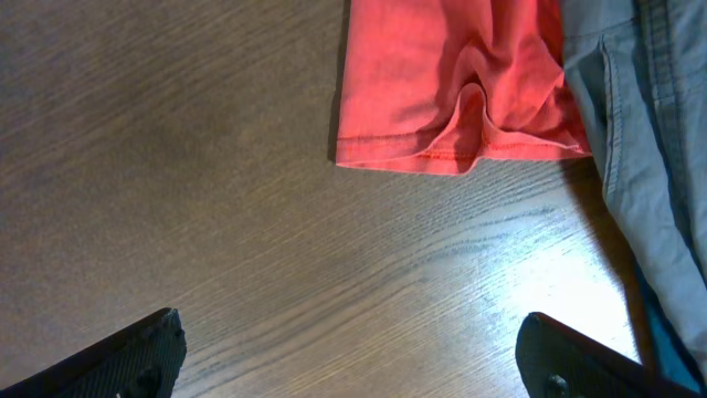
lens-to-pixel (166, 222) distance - 224 mm
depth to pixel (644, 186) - 207 mm
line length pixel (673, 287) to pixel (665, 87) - 122 mm
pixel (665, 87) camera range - 193 mm
